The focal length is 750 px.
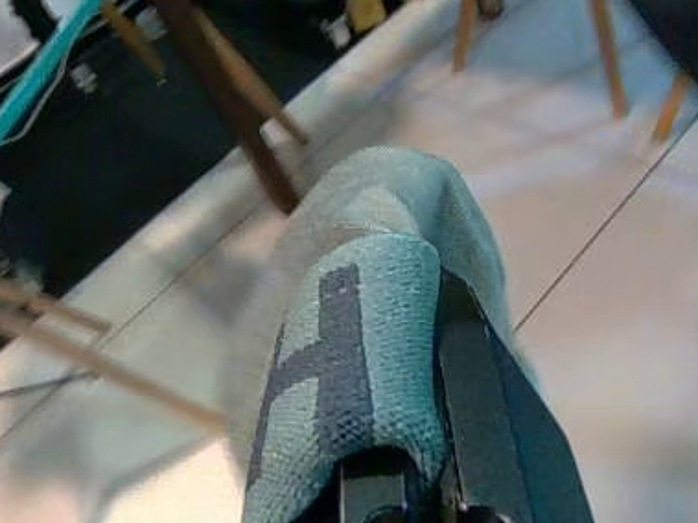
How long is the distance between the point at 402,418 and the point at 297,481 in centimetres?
1.1

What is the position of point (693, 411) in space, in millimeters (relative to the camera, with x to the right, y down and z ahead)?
(393, 170, 875)

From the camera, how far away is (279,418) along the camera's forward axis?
0.072 meters

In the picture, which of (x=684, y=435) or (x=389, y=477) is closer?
(x=389, y=477)

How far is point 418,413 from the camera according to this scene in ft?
0.223

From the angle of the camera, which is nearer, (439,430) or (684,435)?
(439,430)

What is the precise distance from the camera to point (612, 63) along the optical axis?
3.880 ft

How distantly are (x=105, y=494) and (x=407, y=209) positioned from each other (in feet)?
3.953

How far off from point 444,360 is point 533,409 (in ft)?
0.033

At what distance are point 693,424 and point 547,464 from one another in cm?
89.2

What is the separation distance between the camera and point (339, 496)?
0.211ft

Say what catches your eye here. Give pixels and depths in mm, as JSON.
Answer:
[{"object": "cloth", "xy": [363, 284], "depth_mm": 80}]

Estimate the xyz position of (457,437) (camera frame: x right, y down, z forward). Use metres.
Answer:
(0.010, 0.016, 0.070)

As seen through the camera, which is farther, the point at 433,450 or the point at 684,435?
the point at 684,435

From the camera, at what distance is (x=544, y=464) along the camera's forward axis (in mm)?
72

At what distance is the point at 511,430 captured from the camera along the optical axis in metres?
0.072

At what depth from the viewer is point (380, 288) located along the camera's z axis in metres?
0.079

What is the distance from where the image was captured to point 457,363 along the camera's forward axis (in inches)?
3.04
